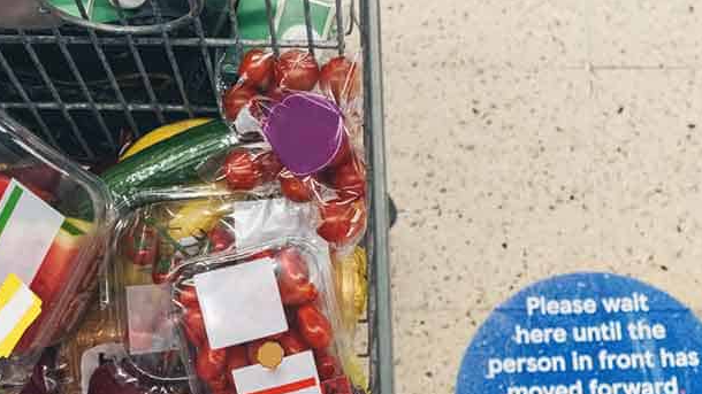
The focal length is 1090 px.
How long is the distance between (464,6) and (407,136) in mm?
276

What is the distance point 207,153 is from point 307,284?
0.24 meters

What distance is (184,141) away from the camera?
1.22m

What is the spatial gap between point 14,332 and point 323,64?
1.44 ft

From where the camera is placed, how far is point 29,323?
112cm

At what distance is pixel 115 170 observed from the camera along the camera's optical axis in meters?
1.24

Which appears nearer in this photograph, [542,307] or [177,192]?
[177,192]

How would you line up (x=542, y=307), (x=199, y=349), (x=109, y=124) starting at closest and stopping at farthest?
(x=199, y=349) < (x=109, y=124) < (x=542, y=307)

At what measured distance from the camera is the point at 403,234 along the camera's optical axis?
1841mm

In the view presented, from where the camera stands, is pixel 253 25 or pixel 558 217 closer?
pixel 253 25

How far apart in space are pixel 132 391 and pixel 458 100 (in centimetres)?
93

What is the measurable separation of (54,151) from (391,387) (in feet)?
1.71

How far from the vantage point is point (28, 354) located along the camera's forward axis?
118 centimetres

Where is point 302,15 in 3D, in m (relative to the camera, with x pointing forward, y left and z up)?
(1.18, 0.05, 0.20)

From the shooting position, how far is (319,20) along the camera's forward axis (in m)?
1.19

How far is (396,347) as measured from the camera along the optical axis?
5.87 feet

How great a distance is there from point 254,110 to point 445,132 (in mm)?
818

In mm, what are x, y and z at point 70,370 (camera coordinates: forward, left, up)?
(1264, 324, -200)

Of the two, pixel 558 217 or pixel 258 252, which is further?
pixel 558 217

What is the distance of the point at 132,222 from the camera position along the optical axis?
48.0 inches

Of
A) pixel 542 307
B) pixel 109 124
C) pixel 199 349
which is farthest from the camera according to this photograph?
pixel 542 307

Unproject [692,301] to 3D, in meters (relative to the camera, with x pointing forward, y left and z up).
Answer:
(1.81, -0.55, -0.17)

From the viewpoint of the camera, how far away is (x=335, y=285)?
3.66ft
